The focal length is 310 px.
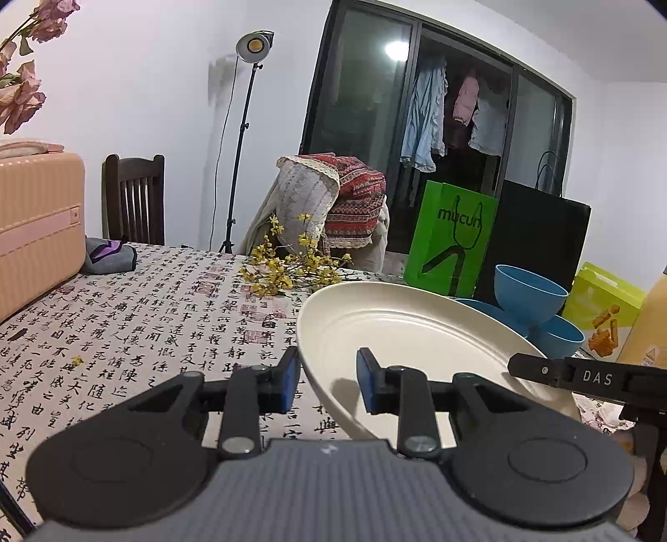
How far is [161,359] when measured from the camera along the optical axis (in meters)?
0.339

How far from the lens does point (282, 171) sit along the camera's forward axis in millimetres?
1264

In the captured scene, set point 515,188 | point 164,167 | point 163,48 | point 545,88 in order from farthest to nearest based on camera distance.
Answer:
point 545,88 → point 164,167 → point 163,48 → point 515,188

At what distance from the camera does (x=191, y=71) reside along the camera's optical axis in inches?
45.78

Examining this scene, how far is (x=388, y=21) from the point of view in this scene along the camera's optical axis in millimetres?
1720

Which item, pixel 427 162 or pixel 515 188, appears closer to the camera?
pixel 515 188

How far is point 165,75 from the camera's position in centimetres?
92.8

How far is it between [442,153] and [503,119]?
0.902m

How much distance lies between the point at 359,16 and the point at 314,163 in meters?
1.565

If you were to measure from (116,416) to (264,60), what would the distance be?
218.2 cm

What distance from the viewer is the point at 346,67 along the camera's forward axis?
1.865 metres

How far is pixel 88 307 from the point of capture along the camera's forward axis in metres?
0.394

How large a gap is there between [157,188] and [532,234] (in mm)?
1310

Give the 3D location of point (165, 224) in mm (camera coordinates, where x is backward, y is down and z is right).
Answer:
(-1348, -258, -807)

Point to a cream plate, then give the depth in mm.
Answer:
(400, 329), 219 mm

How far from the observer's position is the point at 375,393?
0.100 m

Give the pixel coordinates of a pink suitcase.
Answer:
(38, 225)

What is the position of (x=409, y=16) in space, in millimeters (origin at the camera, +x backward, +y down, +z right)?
(-1685, -1978, 595)

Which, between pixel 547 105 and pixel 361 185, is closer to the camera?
pixel 361 185
